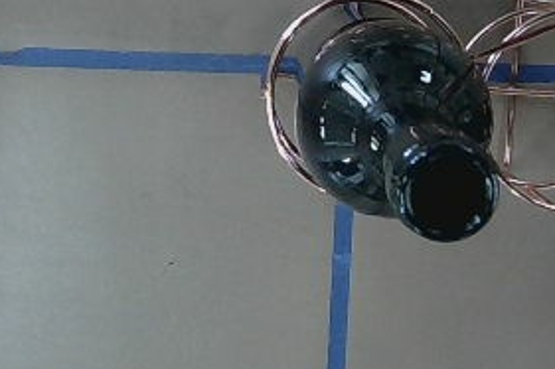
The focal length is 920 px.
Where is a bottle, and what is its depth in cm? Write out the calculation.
Position in the image: (382, 81)
Edge pixels: (371, 214), (440, 38)
Apparent size = √((440 − 371)² + (214 − 38)²) = 189 px
True size ≈ 6.8 cm
Distance from the camera = focal length × true size / apparent size = 920 × 6.8 / 189 = 33.1 cm
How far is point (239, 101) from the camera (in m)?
0.49
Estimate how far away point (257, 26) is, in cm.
48.5
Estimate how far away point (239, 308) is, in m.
0.50
